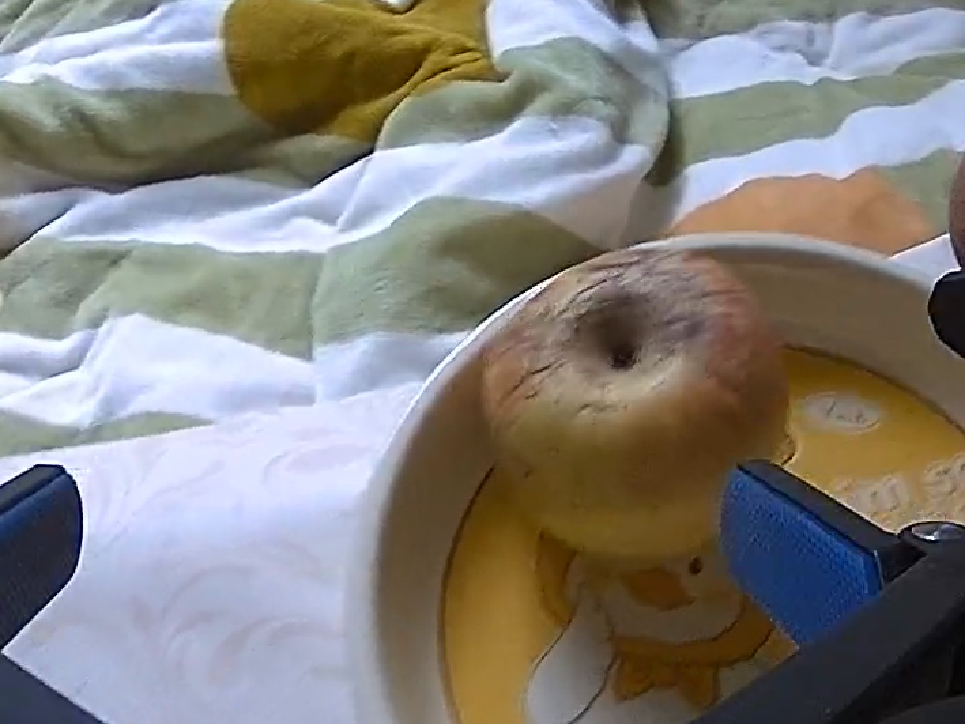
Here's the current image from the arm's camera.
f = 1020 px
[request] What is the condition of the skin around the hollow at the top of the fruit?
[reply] The skin there is wrinkled and discoloured.
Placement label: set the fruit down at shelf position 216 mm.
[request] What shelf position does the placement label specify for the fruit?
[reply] The label specifies a shelf position of 216 mm.
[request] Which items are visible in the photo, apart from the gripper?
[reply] An apple, a bowl or plate, a striped blanket, and a pale patterned surface
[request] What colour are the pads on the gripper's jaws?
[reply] Blue
[request] Quick one: depth of the yellowish apple located at (629, 403)? [centimeters]
[reply] 20.5 cm
[request] Estimate the yellowish apple located at (629, 403)'s real width, not how big it looks in the image. [centimeters]
[reply] 6.7 cm
[request] which one is more distant the rumpled striped blanket located at (129, 56) or the item located at (211, 546)
[reply] The rumpled striped blanket
